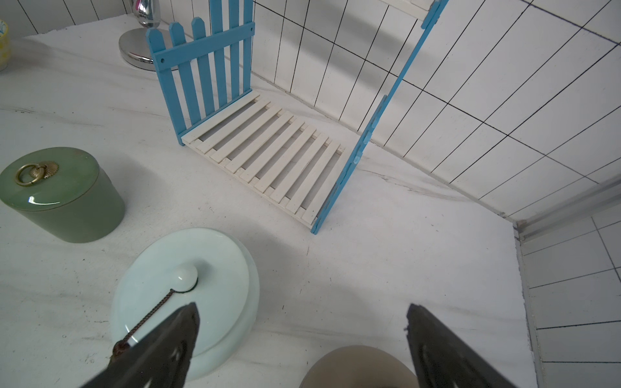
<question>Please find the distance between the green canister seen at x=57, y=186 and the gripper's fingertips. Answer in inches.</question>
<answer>The green canister seen at x=57, y=186 is 11.6 in away.</answer>
